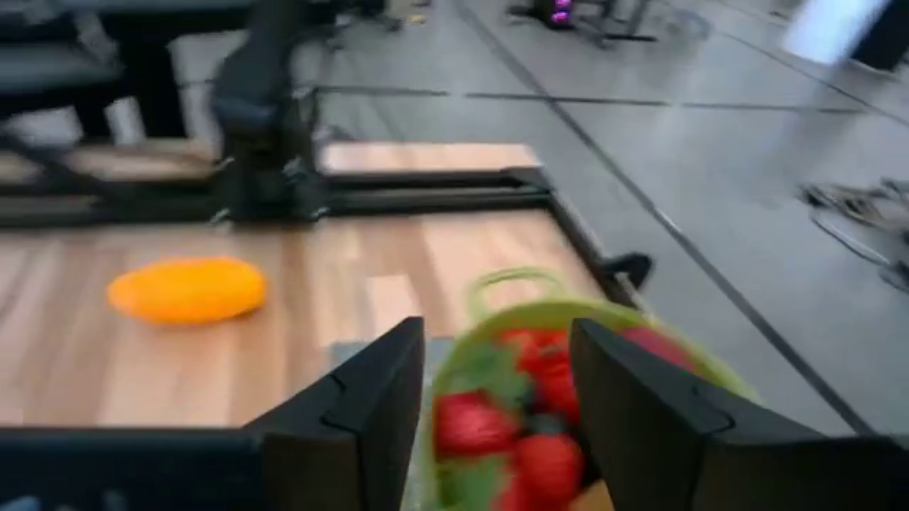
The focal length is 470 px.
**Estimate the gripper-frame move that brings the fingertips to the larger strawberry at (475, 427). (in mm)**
4 mm left, 61 mm down and 40 mm forward

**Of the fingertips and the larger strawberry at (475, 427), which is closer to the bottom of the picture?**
the larger strawberry at (475, 427)

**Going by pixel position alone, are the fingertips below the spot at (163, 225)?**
yes

